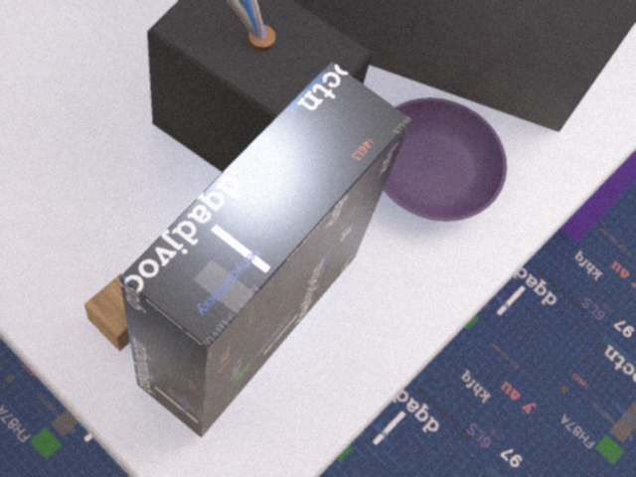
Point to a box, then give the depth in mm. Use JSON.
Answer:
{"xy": [258, 247], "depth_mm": 490}

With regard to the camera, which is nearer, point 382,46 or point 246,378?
point 246,378

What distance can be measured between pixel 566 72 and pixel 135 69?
0.33m

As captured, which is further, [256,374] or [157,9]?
[157,9]

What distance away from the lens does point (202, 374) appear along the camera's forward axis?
511 millimetres

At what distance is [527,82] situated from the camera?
74.2cm

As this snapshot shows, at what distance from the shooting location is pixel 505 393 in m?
1.65

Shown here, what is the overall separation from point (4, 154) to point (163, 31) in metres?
0.17

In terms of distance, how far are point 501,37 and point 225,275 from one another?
1.093ft

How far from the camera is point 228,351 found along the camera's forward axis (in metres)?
0.52

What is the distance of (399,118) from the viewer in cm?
53.3

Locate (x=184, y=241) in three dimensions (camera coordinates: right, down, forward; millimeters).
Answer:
(-68, 2, 487)

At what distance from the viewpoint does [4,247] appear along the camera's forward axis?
683 millimetres

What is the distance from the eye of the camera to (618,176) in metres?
1.58

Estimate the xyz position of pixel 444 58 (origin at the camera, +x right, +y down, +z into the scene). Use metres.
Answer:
(0.099, -0.140, 0.748)

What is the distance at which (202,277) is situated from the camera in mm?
480

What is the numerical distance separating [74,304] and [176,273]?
0.719ft

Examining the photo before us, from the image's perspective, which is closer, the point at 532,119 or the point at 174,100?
the point at 174,100
